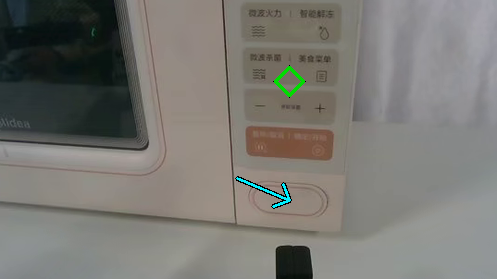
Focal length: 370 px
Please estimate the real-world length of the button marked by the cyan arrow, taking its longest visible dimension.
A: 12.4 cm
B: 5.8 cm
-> B
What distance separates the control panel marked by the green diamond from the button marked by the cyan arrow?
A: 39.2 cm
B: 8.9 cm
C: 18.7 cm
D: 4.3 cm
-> B
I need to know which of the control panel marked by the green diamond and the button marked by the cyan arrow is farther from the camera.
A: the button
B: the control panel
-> A
